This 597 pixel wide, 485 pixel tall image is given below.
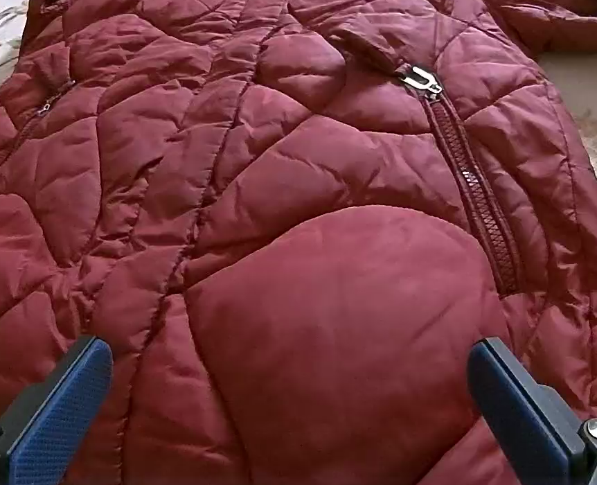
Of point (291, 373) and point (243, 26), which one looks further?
point (243, 26)

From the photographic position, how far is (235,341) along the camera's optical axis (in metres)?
0.171

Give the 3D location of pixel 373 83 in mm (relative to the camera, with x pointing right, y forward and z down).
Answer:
(49, 256, -101)

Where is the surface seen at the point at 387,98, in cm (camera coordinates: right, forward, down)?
(5.5, 24.7, -8.7)

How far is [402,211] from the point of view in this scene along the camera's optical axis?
200 millimetres

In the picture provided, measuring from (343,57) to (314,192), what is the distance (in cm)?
12.3

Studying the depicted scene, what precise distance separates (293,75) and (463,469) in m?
0.245

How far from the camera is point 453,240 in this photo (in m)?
0.188

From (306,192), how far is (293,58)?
0.405 feet

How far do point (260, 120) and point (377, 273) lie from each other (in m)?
0.123

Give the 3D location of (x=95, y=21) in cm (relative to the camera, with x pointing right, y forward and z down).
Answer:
(-19.8, 34.3, -21.4)

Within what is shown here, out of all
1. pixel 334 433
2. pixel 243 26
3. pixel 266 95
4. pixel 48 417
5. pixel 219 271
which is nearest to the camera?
pixel 48 417

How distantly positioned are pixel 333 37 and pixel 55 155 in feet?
0.693

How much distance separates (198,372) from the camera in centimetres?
16.9

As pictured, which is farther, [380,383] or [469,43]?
[469,43]

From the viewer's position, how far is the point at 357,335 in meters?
0.159

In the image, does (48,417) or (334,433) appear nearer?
(48,417)

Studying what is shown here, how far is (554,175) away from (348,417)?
152mm

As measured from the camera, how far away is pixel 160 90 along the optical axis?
278 mm

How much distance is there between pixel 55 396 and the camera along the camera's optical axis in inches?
3.22

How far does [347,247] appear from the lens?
0.611 feet

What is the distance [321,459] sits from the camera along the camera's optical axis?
0.466 feet

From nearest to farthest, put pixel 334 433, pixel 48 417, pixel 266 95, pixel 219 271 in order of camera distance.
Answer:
pixel 48 417 < pixel 334 433 < pixel 219 271 < pixel 266 95
